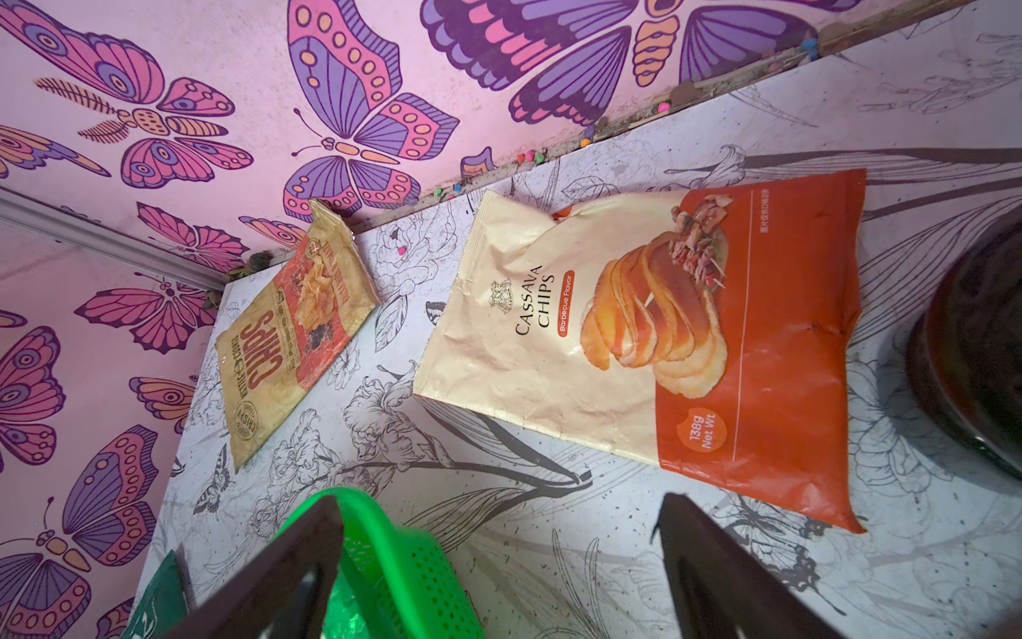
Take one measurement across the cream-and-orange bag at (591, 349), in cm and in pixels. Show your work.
Actual span ≈ 28.4 cm
Edge pixels: (427, 348), (845, 351)
Span in pixels = √((845 − 427)² + (351 − 348)²) = 418 px
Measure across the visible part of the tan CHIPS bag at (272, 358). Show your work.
Actual span ≈ 28.3 cm
Edge pixels: (228, 425), (353, 239)
Span in pixels = √((353 − 228)² + (425 − 239)²) = 224 px
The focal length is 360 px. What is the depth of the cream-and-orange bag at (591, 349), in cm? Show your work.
Depth = focal length × actual span ÷ span in pixels = 360 × 28.4 ÷ 418 = 24.5 cm
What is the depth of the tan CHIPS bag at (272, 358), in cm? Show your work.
Depth = focal length × actual span ÷ span in pixels = 360 × 28.3 ÷ 224 = 45.5 cm
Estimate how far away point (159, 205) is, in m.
0.51
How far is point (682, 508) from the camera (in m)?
0.09
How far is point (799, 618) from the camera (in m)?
0.06
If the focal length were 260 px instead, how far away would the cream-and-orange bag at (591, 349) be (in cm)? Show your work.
Depth = focal length × actual span ÷ span in pixels = 260 × 28.4 ÷ 418 = 17.7 cm
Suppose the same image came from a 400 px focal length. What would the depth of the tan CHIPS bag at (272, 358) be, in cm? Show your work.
Depth = focal length × actual span ÷ span in pixels = 400 × 28.3 ÷ 224 = 50.5 cm
